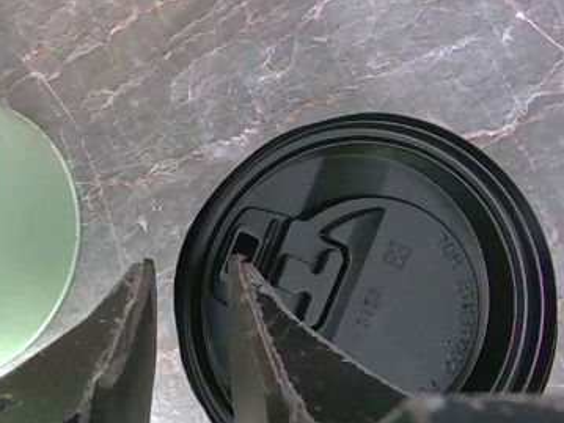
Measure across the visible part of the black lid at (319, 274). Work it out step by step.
Physical size ≈ 9.2 cm
Endpoints: (175, 299), (542, 237)
Size in the image = sqrt((542 - 175)^2 + (299 - 237)^2) = 372 px
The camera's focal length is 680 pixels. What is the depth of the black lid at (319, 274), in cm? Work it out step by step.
Depth = focal length * physical size / size in the image = 680 * 9.2 / 372 = 16.8 cm
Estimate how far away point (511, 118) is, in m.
0.217
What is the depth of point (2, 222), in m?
0.190
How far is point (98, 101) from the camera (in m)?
0.252
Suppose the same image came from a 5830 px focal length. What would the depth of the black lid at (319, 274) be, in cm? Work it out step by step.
Depth = focal length * physical size / size in the image = 5830 * 9.2 / 372 = 144.2 cm
